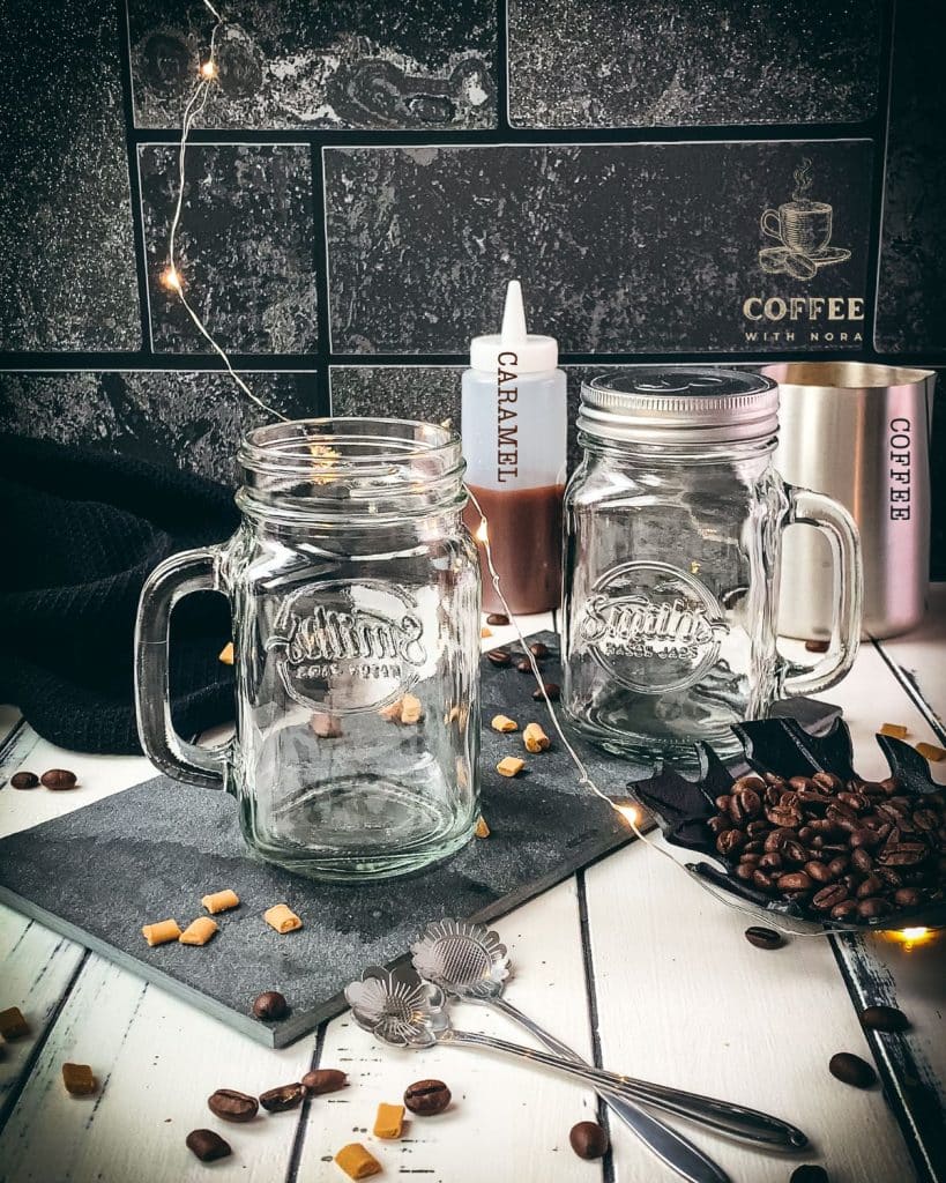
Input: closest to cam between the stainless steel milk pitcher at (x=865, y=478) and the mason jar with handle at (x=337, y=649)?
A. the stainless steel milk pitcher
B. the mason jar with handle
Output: B
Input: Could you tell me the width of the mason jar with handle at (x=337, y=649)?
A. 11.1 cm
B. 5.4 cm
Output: A
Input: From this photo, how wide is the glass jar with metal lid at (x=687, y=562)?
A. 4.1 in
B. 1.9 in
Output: A
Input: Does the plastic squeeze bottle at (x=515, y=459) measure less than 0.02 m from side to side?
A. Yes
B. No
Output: B
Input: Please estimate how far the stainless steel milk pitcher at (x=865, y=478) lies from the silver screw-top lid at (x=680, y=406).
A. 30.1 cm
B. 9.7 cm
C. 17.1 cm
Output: C
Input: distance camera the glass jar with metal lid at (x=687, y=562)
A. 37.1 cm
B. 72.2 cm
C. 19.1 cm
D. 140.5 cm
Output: B
